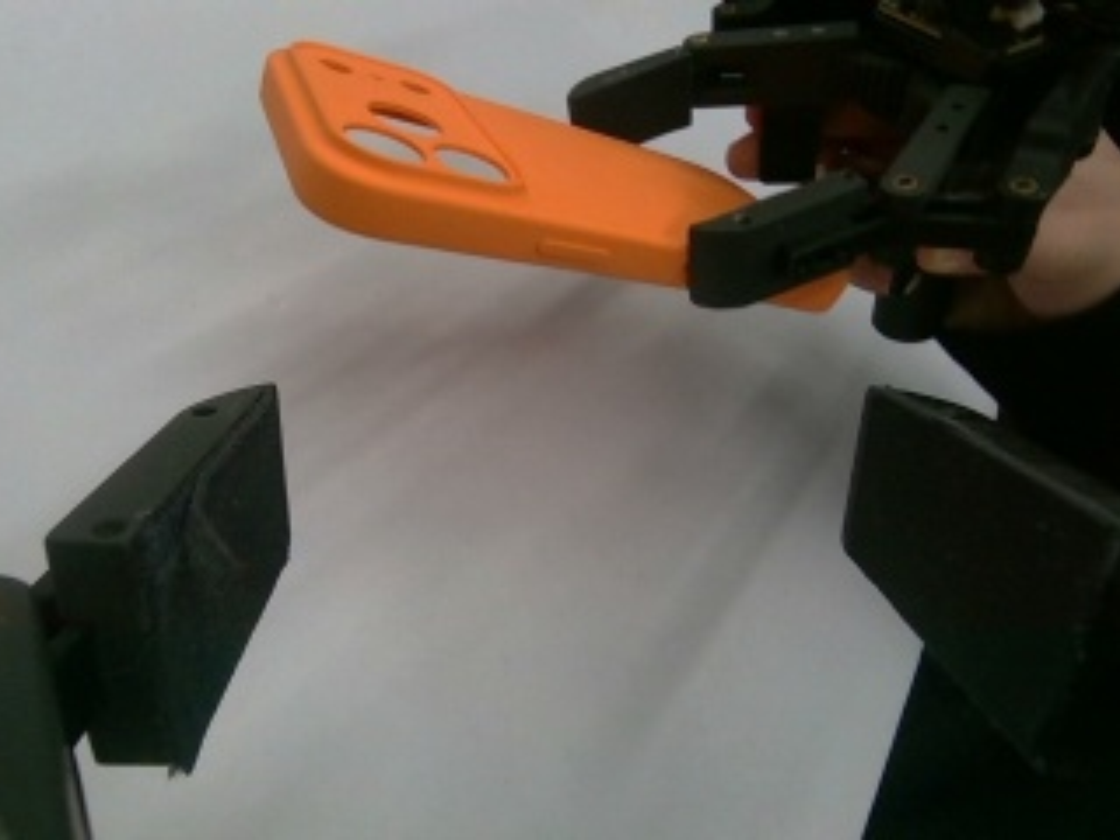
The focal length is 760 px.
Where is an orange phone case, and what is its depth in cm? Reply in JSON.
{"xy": [432, 166], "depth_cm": 15.0}
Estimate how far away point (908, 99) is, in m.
0.199
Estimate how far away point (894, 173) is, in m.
0.171
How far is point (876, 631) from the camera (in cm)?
28.0
